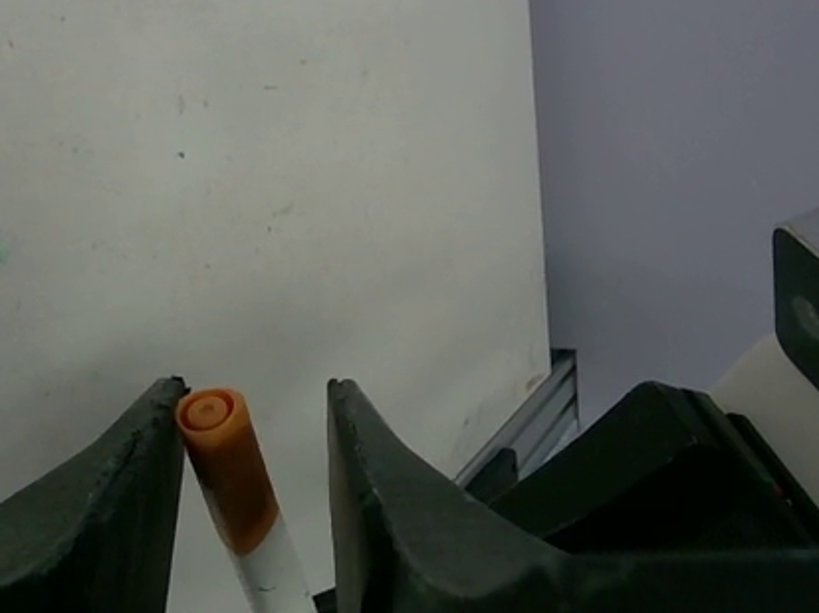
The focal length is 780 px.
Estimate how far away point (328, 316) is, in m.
0.405
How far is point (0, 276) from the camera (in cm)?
24.6
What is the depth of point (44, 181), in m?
0.259
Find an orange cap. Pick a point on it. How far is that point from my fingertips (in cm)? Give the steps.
Where the fingertips would meet: pixel (267, 390), depth ≈ 14.8 cm
Orange cap: pixel (215, 425), depth ≈ 12.6 cm
Ahead = object depth - fingertip depth = 12.6 - 14.8 = -2.2 cm
Right of the fingertips ≈ -0.7 cm
Down from the fingertips ≈ 0.2 cm
Total distance = sqrt(ahead^2 + right^2 + down^2) = sqrt((-2.2)^2 + (-0.7)^2 + 0.2^2) = 2.3 cm
